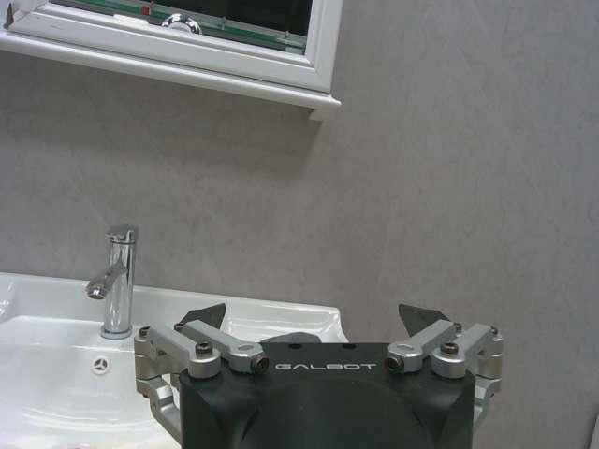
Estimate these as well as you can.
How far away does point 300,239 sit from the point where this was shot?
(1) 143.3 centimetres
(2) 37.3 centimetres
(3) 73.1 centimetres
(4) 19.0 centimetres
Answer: (3) 73.1 centimetres
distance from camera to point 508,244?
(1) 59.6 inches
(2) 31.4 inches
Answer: (2) 31.4 inches
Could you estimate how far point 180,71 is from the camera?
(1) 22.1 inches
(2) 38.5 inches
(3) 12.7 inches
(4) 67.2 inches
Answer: (1) 22.1 inches
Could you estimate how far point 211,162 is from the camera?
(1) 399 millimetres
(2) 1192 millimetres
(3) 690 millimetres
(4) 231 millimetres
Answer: (3) 690 millimetres
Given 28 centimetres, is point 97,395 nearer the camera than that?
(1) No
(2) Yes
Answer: (1) No
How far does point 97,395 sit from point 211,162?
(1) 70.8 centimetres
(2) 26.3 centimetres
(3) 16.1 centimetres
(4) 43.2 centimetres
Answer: (4) 43.2 centimetres
